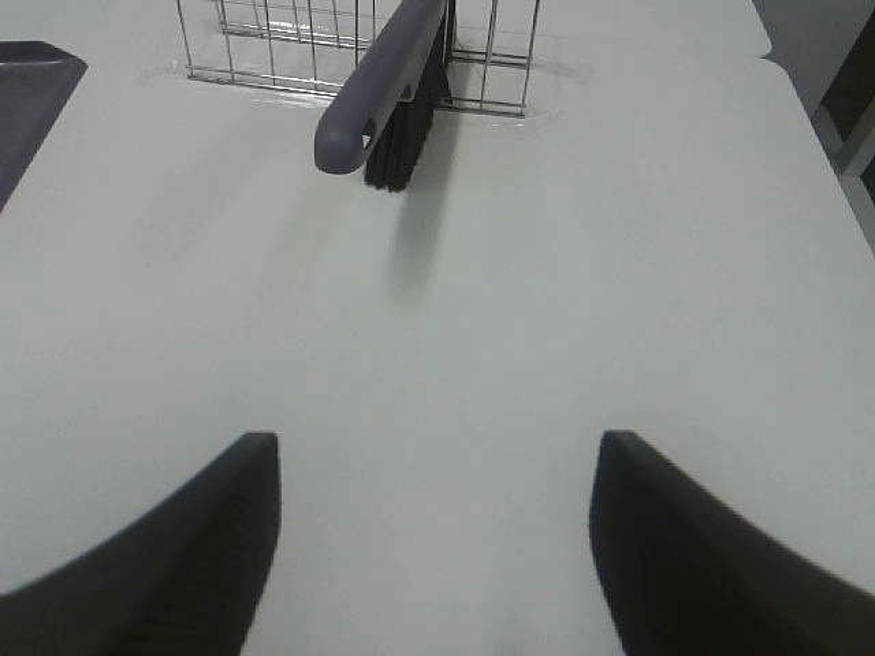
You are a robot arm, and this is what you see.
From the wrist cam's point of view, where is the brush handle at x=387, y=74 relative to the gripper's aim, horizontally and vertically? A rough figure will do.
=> left 22mm, up 55mm
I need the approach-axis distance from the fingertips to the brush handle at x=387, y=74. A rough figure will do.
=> about 310mm
